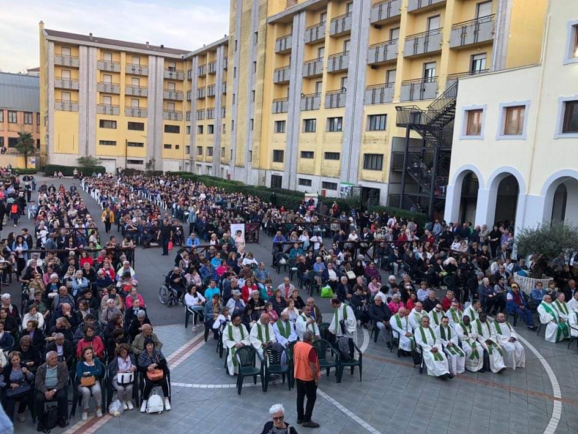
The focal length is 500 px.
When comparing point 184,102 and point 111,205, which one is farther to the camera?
point 184,102

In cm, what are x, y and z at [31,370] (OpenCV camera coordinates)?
(-464, 276, 897)

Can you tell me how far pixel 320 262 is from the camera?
1815 cm

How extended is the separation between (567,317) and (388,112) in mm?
23332

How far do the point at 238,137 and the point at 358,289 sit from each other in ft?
137

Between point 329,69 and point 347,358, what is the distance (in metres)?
33.4

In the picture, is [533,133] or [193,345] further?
[533,133]

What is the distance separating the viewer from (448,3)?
30528 mm

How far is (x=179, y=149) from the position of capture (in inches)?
2858

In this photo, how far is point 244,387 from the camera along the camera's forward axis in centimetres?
1039

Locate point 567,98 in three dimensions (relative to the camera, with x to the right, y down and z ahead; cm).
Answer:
(1155, -490, 2115)

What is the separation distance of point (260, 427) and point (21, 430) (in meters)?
4.03

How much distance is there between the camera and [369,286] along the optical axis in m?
15.9

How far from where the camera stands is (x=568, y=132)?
2134cm

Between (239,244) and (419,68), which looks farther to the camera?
(419,68)

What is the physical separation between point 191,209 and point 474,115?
1588cm

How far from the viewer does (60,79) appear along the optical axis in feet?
211

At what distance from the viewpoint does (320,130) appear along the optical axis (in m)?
41.7

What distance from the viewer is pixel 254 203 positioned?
32.4m

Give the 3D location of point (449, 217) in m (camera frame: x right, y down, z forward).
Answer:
(8.69, 0.04, 27.35)

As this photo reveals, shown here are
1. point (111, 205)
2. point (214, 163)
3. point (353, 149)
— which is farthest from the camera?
point (214, 163)

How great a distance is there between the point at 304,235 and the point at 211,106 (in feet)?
151

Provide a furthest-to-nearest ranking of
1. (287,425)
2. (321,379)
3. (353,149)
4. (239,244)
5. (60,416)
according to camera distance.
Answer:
1. (353,149)
2. (239,244)
3. (321,379)
4. (60,416)
5. (287,425)
